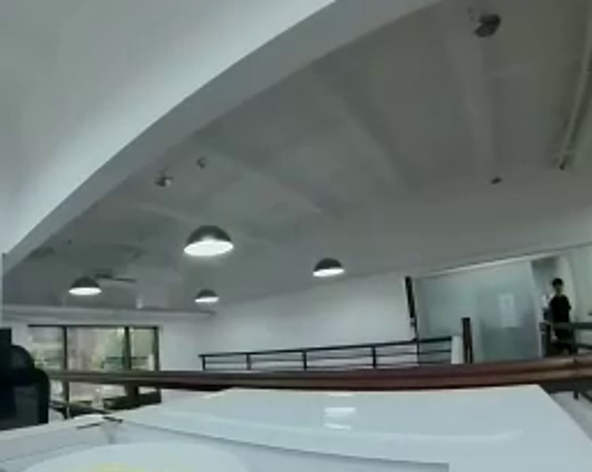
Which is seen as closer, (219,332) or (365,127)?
(365,127)

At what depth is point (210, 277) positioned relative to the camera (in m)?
6.96

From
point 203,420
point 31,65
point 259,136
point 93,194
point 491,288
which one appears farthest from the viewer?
point 491,288

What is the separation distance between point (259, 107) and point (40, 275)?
4.45 meters

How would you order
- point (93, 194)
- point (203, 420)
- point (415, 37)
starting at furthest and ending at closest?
point (415, 37)
point (93, 194)
point (203, 420)

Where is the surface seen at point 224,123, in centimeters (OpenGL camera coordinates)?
(-74.9, 129.7, -394.7)

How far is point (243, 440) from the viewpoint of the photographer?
24.1cm

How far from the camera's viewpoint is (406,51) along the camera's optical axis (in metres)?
3.47

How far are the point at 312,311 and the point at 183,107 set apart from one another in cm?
571.5

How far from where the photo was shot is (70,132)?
7.054ft

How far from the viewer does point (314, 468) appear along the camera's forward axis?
0.22m

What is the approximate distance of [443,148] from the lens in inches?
205.73

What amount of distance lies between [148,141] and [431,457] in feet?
5.83

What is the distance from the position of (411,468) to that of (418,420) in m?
0.09

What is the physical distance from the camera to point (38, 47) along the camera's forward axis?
7.615ft

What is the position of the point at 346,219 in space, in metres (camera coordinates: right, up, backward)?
(0.927, 0.299, -6.754)

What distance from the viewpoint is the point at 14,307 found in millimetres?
4282

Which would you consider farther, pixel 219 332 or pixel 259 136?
pixel 219 332

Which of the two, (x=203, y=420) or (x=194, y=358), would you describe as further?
(x=194, y=358)

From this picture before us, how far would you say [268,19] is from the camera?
4.306 feet

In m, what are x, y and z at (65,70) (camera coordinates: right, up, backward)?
(-1.716, 1.452, -2.352)

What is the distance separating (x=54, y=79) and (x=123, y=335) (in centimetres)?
490.5

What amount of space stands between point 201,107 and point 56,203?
1.35 metres
